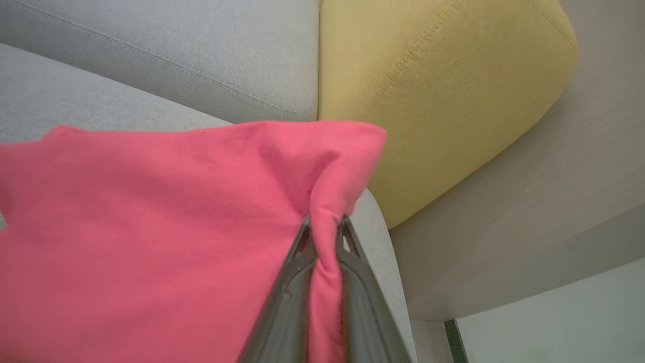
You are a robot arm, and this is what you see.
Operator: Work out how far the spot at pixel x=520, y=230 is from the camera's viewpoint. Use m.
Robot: 0.436
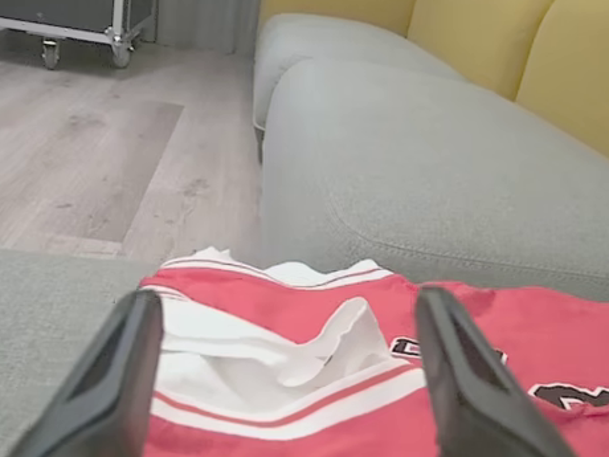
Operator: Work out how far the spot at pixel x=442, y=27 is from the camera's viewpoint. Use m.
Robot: 2.279
